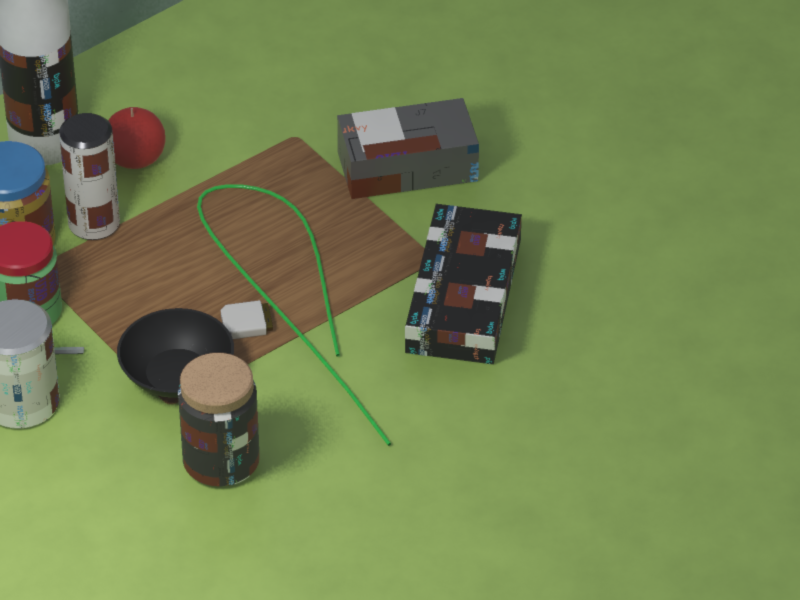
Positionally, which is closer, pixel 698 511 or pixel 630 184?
pixel 698 511

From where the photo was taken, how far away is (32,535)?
2.91 metres

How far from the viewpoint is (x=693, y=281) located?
124.26 inches

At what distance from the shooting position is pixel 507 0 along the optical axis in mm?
3471

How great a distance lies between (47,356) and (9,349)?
0.04m

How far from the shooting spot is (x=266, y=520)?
2.93 m

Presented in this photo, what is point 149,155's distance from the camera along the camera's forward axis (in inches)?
127.64

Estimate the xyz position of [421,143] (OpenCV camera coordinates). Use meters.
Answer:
(0.022, -0.162, 3.220)

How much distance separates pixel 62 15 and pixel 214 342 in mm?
378

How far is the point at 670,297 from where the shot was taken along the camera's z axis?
314.0 centimetres

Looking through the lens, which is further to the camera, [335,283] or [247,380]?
[335,283]

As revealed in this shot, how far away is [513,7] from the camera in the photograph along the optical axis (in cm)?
346.2

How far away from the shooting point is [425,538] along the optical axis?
2.91 m

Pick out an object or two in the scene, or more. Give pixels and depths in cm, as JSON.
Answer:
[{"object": "box", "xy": [463, 284], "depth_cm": 309.7}]

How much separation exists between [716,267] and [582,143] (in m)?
0.23

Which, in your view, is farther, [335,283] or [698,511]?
[335,283]

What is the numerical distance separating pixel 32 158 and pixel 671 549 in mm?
759

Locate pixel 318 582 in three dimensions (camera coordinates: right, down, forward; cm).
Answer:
(-7.5, 26.1, 287.5)
